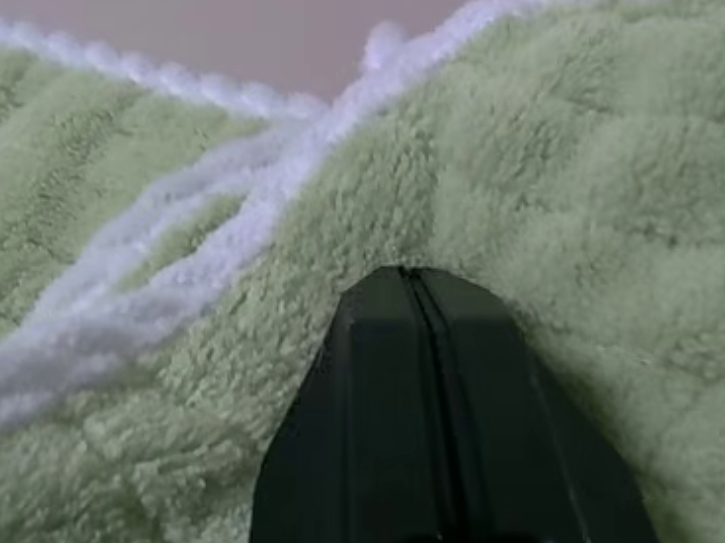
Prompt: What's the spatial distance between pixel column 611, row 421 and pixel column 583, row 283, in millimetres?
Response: 15 mm.

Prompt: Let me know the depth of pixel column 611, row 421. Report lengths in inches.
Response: 3.3 in.

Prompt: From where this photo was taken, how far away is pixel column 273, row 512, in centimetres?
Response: 6.6 cm.

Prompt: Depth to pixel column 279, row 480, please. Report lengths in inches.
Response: 2.7 in.

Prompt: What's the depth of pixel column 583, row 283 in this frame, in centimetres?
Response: 8.9 cm.

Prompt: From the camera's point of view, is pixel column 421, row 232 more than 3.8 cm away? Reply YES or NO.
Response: YES.

